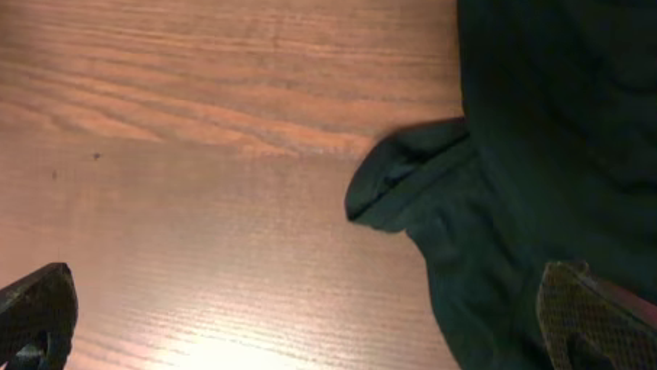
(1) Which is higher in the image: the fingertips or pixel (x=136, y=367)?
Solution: The fingertips
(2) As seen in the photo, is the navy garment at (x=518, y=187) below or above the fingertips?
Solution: Above
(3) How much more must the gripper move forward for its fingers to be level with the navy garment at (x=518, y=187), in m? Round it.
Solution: About 0.20 metres
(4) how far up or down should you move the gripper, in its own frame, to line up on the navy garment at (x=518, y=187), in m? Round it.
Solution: Down 0.09 metres
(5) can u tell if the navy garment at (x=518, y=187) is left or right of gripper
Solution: Right
